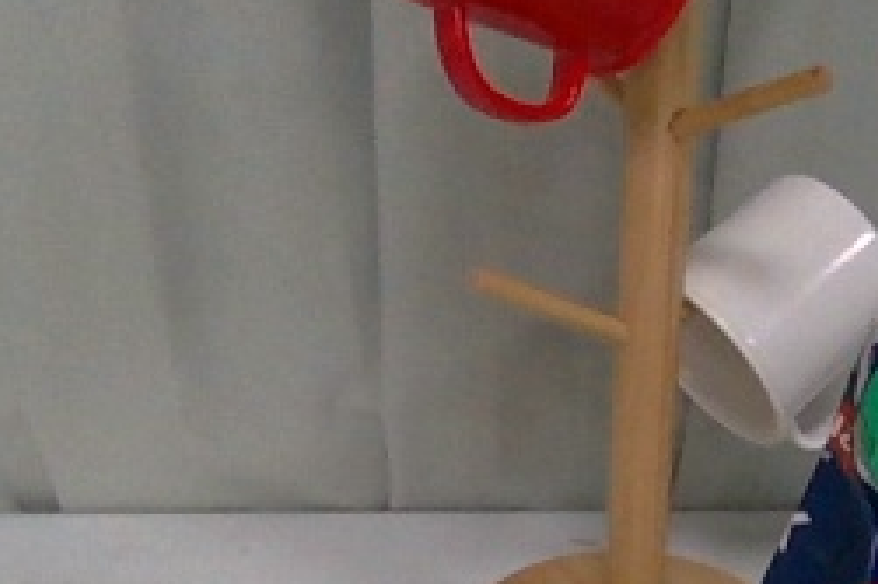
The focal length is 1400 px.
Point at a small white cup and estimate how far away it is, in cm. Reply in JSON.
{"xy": [792, 285], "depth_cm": 44.9}
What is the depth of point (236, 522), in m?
0.617
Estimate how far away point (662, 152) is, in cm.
41.2
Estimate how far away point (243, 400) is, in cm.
57.1
